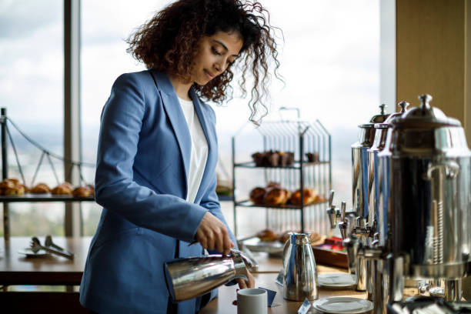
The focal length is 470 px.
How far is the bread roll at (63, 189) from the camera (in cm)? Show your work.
Endpoints: (51, 189), (73, 189)
Actual size ≈ 13.2 cm
Apparent size = 73 − 51 = 22 px
Distance = focal length × actual size ÷ apparent size = 470 × 13.2 ÷ 22 = 282.0 cm
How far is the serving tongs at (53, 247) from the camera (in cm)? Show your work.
Endpoints: (30, 246), (73, 254)
Actual size ≈ 23.3 cm
Apparent size = √((73 − 30)² + (254 − 246)²) = 44 px
Distance = focal length × actual size ÷ apparent size = 470 × 23.3 ÷ 44 = 248.9 cm
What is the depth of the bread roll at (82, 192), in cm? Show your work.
Endpoints: (72, 192), (92, 191)
Actual size ≈ 11.3 cm
Apparent size = √((92 − 72)² + (192 − 191)²) = 20 px
Distance = focal length × actual size ÷ apparent size = 470 × 11.3 ÷ 20 = 265.6 cm
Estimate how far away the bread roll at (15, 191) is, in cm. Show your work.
Endpoints: (3, 191), (25, 190)
Actual size ≈ 12.6 cm
Apparent size = √((25 − 3)² + (191 − 190)²) = 22 px
Distance = focal length × actual size ÷ apparent size = 470 × 12.6 ÷ 22 = 269.2 cm
